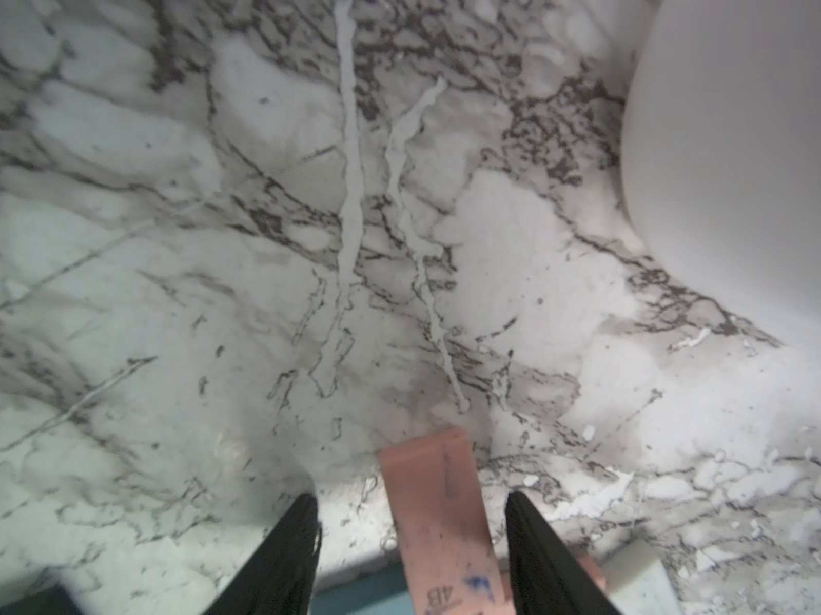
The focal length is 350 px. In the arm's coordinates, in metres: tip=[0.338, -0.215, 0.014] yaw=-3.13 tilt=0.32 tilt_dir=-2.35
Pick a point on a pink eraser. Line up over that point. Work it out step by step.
Pink eraser: pixel (441, 521)
Where the gripper would land: (406, 507)
Gap right in the picture ≈ 0.007 m
Gap up in the picture ≈ 0.002 m
Picture right, in the arm's axes = (cos(yaw), sin(yaw)) = (cos(-3.13), sin(-3.13)) = (-1.000, -0.012)
Picture up, in the arm's axes = (-sin(yaw), cos(yaw)) = (0.012, -1.000)
Move = gap right × picture right + gap up × picture up = 0.007 × (-1.000, -0.012) + 0.002 × (0.012, -1.000) = (-0.007, -0.002) m
Target = tip + move = (0.338, -0.215) + (-0.007, -0.002) = (0.331, -0.217) m
Length of the move = √((-0.007)² + (-0.002)²) = 0.007 m
Already lined up (within 0.02 m)? 0.007 < 0.02, so yes
